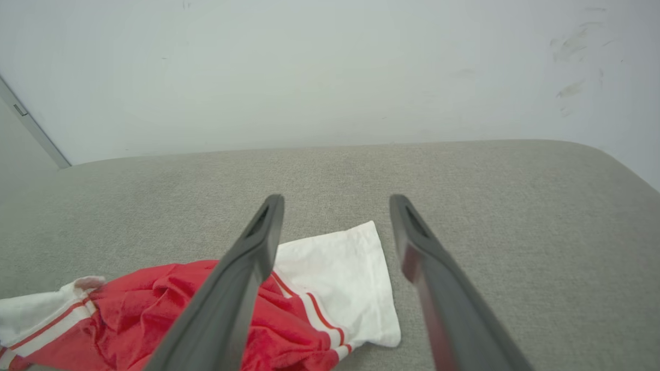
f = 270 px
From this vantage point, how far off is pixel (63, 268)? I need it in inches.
11.9 in.
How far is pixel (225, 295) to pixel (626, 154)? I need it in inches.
33.5 in.
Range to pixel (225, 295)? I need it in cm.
6.6 cm.
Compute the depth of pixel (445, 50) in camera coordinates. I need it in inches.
19.8 in.
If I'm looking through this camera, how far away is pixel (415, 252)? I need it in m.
0.081 m.
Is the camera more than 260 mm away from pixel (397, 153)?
Yes.
